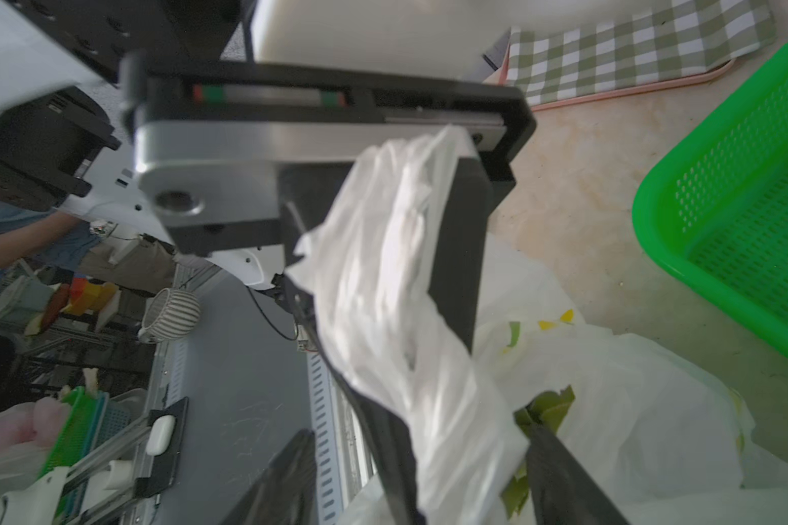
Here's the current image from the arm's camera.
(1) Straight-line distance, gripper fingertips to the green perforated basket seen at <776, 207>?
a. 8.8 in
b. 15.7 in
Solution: b.
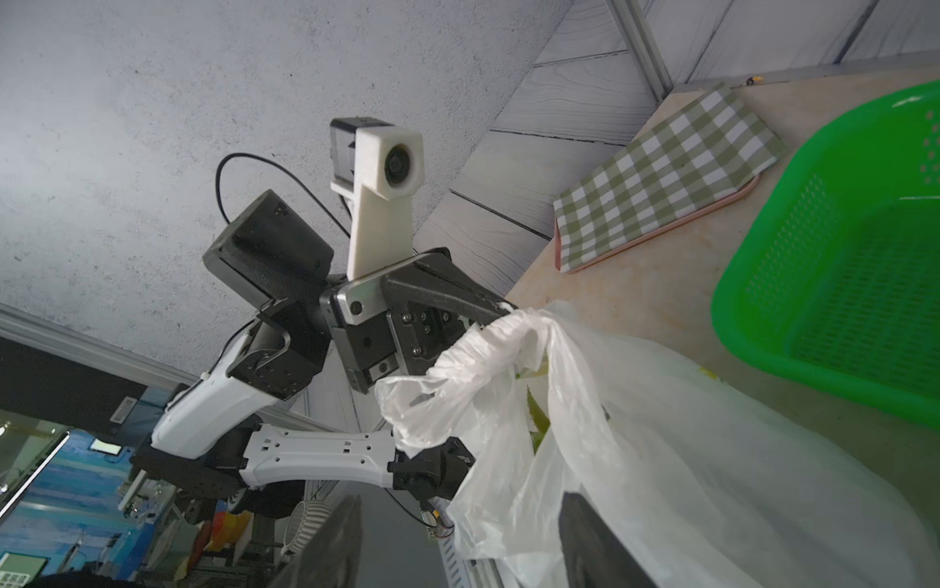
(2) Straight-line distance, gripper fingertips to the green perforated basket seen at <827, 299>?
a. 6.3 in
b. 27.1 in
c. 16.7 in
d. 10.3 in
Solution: c.
